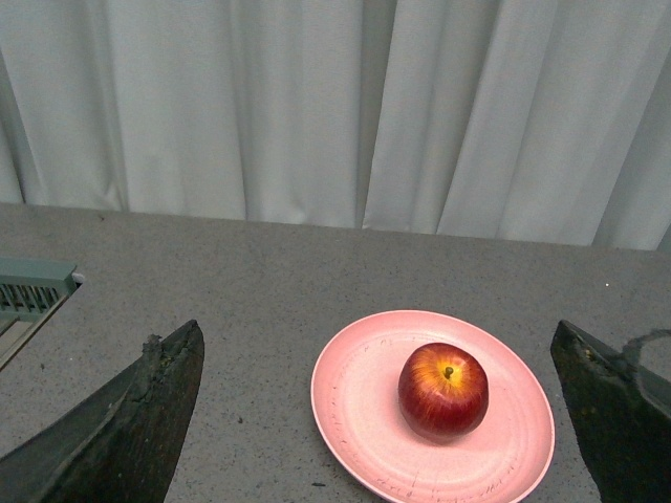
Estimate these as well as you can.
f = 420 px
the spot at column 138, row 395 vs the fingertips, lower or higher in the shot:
lower
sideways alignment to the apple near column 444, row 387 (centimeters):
right by 8.1
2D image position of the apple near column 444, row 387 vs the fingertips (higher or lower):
lower
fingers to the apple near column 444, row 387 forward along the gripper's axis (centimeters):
16.7
